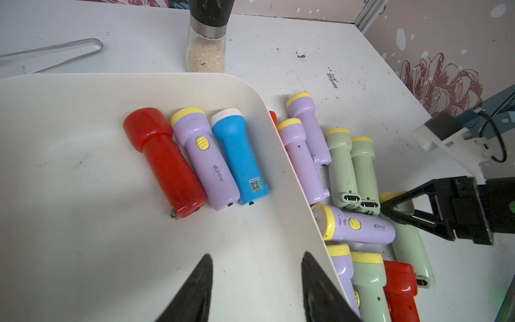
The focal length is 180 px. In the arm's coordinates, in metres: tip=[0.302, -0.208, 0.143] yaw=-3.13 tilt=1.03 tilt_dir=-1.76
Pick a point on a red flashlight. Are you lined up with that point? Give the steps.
Red flashlight: at (147, 129)
Spot straight below the gripper: (220, 265)
Offset right in the picture: about -0.098 m
Offset up in the picture: about 0.121 m
Picture right, in the arm's axes = (cos(yaw), sin(yaw)) = (cos(-3.13), sin(-3.13)) = (-1.000, -0.012)
Picture up, in the arm's axes = (-sin(yaw), cos(yaw)) = (0.012, -1.000)
Move = offset right * picture right + offset up * picture up = -0.098 * (-1.000, -0.012) + 0.121 * (0.012, -1.000) = (0.099, -0.120) m
Goal = tip + move = (0.302, -0.208) + (0.099, -0.120) = (0.401, -0.328) m
Distance to move = sqrt(0.099^2 + (-0.120)^2) = 0.156 m
Lined up (within 0.02 m)? 0.156 >= 0.02, so no
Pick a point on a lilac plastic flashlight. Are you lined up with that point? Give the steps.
Lilac plastic flashlight: at (292, 133)
Spot straight below the gripper: (220, 265)
Offset right in the picture: about 0.084 m
Offset up in the picture: about 0.158 m
Picture right, in the arm's axes = (cos(yaw), sin(yaw)) = (cos(-3.13), sin(-3.13)) = (-1.000, -0.012)
Picture up, in the arm's axes = (-sin(yaw), cos(yaw)) = (0.012, -1.000)
Move = offset right * picture right + offset up * picture up = 0.084 * (-1.000, -0.012) + 0.158 * (0.012, -1.000) = (-0.082, -0.159) m
Goal = tip + move = (0.302, -0.208) + (-0.082, -0.159) = (0.220, -0.367) m
Distance to move = sqrt((-0.082)^2 + (-0.159)^2) = 0.179 m
Lined up (within 0.02 m)? 0.179 >= 0.02, so no
